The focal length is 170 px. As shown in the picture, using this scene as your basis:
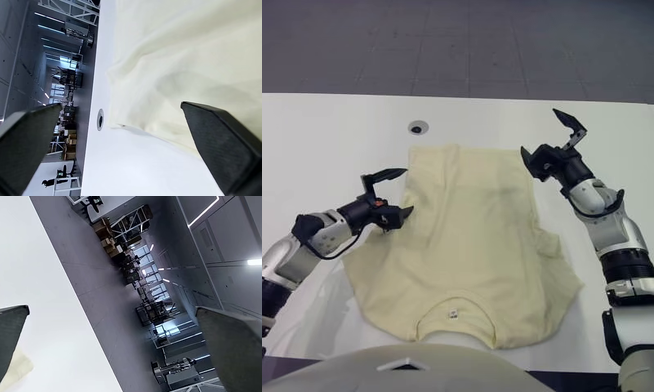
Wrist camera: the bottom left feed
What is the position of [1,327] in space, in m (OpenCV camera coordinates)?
(-0.054, 0.014, 0.067)

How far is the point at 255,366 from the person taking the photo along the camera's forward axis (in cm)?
6.2

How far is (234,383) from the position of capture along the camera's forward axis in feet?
0.233

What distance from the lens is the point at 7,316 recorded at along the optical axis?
0.233ft

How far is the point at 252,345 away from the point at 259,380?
0.011 m

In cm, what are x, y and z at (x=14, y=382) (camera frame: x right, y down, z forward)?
(-12.4, 9.5, 17.1)

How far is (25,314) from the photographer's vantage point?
0.089 m

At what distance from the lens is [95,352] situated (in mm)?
357

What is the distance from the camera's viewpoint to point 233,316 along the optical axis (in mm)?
71

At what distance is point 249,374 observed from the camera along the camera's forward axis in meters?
0.065

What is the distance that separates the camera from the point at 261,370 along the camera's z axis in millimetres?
60

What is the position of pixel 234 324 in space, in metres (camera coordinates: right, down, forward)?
(0.038, 0.011, 0.069)

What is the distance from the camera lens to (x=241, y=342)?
0.218 feet
